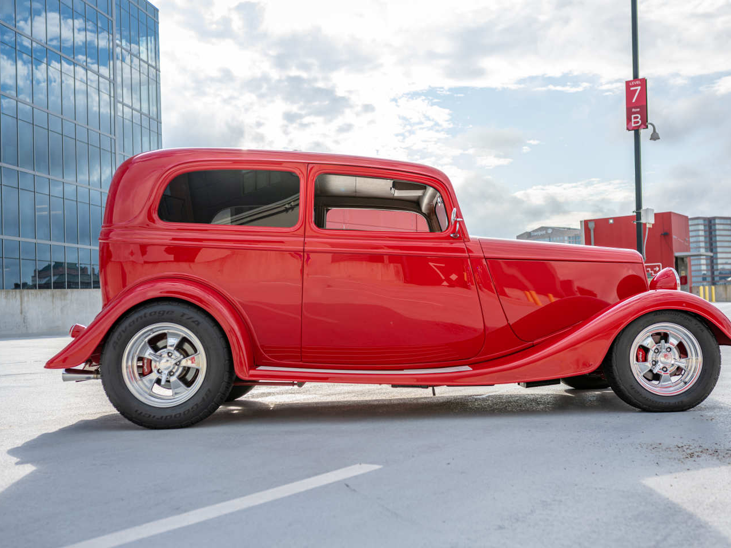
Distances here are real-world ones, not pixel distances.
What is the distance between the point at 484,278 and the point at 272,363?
1.60 meters

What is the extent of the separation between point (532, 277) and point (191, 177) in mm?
2567

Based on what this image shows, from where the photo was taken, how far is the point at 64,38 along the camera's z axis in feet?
105

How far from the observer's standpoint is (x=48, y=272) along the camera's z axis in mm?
30889

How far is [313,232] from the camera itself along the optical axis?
4020 mm

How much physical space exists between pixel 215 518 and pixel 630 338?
3063mm

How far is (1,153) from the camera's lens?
2786cm

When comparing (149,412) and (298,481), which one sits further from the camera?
(149,412)

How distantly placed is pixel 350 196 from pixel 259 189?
662 millimetres

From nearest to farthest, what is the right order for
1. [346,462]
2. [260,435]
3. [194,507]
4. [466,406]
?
[194,507]
[346,462]
[260,435]
[466,406]

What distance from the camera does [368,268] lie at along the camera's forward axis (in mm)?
3969

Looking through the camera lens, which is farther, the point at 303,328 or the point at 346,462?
the point at 303,328

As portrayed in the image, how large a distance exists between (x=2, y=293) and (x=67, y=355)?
17.3 m

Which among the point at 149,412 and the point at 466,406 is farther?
the point at 466,406

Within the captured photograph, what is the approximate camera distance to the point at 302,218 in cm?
405

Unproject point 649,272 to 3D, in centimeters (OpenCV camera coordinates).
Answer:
(235, -2, 474)

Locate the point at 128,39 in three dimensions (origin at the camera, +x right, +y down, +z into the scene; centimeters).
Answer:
(-1565, -1554, 3827)

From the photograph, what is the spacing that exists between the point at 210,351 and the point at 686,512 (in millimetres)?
2761

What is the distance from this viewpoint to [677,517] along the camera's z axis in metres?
2.13

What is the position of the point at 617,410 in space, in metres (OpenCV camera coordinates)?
(1.81, 0.98, 4.13)

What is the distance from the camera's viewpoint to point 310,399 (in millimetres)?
4970

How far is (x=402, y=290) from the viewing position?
13.1 feet

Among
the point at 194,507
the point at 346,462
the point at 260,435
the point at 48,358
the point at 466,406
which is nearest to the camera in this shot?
the point at 194,507
